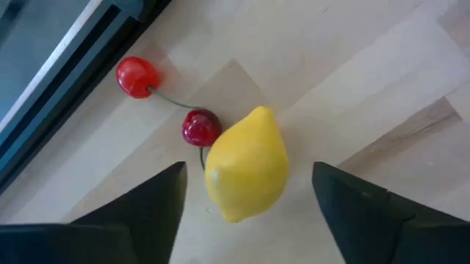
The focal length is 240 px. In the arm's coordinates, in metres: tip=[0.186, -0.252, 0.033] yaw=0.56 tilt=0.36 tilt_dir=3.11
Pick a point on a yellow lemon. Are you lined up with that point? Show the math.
Yellow lemon: at (247, 163)
Going straight down, the gripper lands at: (258, 172)
Gap right in the image ≈ -0.005 m
Gap up in the image ≈ 0.005 m
Image right, in the arm's axes = (cos(yaw), sin(yaw)) = (cos(0.56), sin(0.56)) = (0.847, 0.531)
Image up, in the arm's axes = (-sin(yaw), cos(yaw)) = (-0.531, 0.847)
Move = gap right × image right + gap up × image up = -0.005 × (0.847, 0.531) + 0.005 × (-0.531, 0.847) = (-0.007, 0.002) m
Target = tip + move = (0.186, -0.252) + (-0.007, 0.002) = (0.179, -0.250) m
Distance to move = √((-0.007)² + 0.002²) = 0.007 m
Lined up (within 0.02 m)? 0.007 < 0.02, so yes
